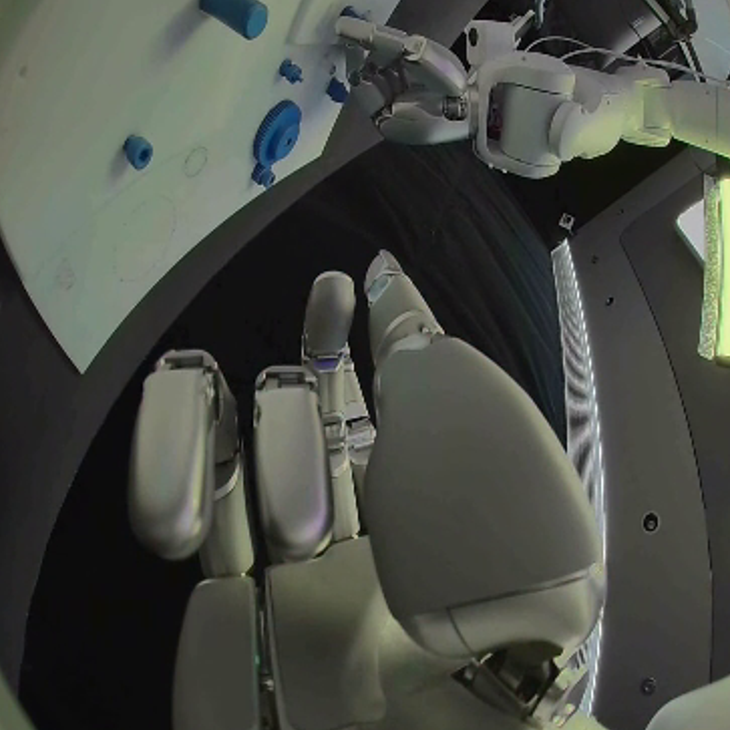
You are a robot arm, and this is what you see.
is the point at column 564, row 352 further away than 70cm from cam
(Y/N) Y
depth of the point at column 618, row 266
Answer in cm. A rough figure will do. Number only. 162
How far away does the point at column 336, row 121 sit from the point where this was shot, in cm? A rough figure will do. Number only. 36
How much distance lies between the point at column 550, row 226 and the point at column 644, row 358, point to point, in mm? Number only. 2000
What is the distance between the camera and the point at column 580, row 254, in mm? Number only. 2182
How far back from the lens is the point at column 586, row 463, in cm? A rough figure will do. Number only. 122
